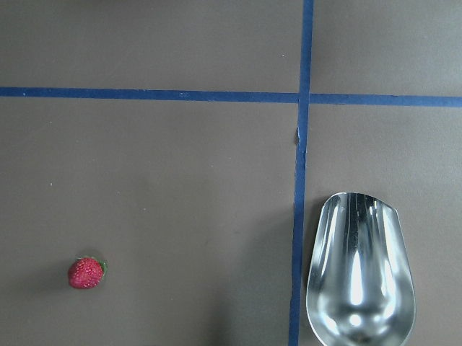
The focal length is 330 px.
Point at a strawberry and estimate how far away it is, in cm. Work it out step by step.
Position in the image: (87, 270)
Edges: (68, 272), (105, 272)
Span in pixels = 105 - 68 = 37 px
Real span ≈ 3.5 cm
Distance from the camera = focal length * real span / span in pixels = 330 * 3.5 / 37 = 31.2 cm
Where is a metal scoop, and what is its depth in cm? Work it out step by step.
Position in the image: (359, 291)
Edges: (310, 269), (409, 269)
Span in pixels = 409 - 310 = 99 px
Real span ≈ 9.2 cm
Distance from the camera = focal length * real span / span in pixels = 330 * 9.2 / 99 = 30.7 cm
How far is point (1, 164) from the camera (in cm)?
34.9
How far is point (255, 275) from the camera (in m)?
0.342
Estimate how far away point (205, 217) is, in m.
0.342
